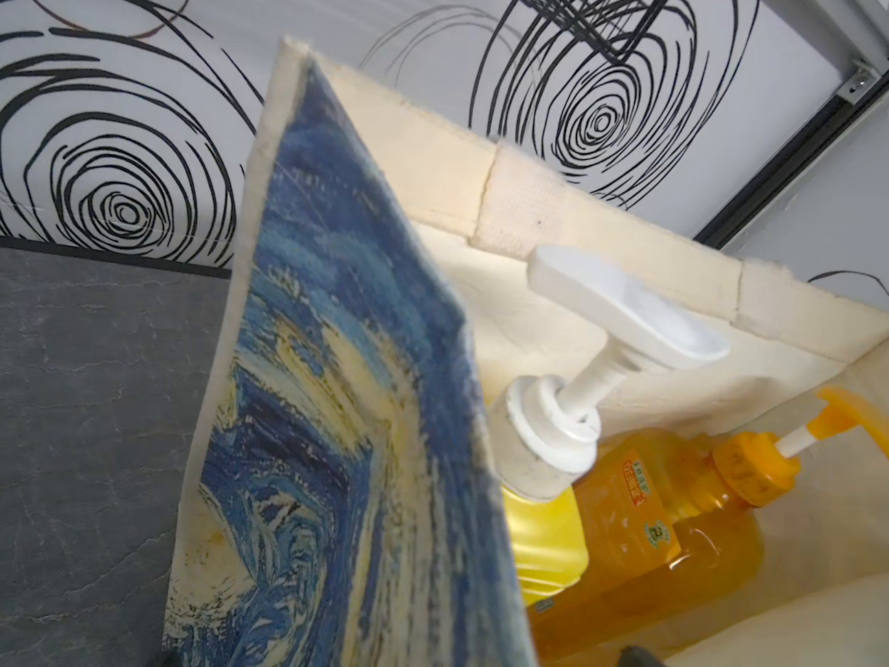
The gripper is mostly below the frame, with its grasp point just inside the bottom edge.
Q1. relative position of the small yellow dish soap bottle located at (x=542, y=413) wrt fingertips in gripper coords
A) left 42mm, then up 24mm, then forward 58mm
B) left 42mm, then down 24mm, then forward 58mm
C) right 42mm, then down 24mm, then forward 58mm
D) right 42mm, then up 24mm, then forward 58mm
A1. D

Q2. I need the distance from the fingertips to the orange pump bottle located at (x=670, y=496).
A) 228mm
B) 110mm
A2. A

